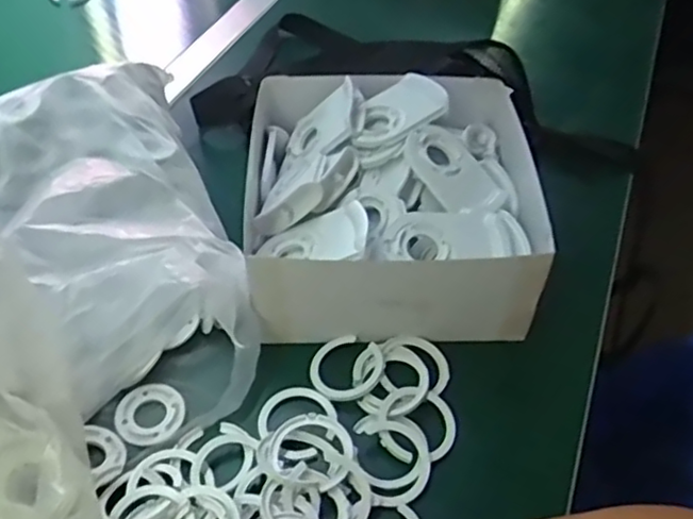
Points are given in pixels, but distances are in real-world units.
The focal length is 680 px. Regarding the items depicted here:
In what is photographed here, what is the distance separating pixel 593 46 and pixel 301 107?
45.5 centimetres

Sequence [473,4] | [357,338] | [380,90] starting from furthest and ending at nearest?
[473,4], [380,90], [357,338]

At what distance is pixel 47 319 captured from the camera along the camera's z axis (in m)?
0.40

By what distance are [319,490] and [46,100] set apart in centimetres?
37.2

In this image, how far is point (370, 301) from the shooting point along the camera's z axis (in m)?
0.46

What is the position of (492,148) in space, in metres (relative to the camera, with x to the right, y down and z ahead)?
(0.119, -0.091, 0.554)

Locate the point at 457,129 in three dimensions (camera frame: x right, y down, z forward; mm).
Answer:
(94, -111, 577)

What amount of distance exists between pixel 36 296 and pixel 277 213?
0.535ft

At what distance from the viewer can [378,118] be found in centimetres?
53.5

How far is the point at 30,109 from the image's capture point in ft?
1.68

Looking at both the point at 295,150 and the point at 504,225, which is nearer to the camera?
the point at 504,225

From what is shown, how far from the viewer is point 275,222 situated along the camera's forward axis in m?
0.48

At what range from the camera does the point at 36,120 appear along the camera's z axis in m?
0.51

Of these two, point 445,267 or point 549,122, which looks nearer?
point 445,267

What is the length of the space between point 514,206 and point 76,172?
12.84 inches

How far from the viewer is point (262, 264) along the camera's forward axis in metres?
0.43

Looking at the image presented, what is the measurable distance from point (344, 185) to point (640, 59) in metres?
0.56

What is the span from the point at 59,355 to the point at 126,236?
3.58 inches

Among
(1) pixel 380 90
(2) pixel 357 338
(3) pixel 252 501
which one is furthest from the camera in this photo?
(1) pixel 380 90

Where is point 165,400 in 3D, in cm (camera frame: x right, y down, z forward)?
(-12.2, 9.5, 45.6)

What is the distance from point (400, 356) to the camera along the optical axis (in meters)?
0.48

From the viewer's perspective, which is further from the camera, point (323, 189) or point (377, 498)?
point (323, 189)

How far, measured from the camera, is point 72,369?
0.41 m
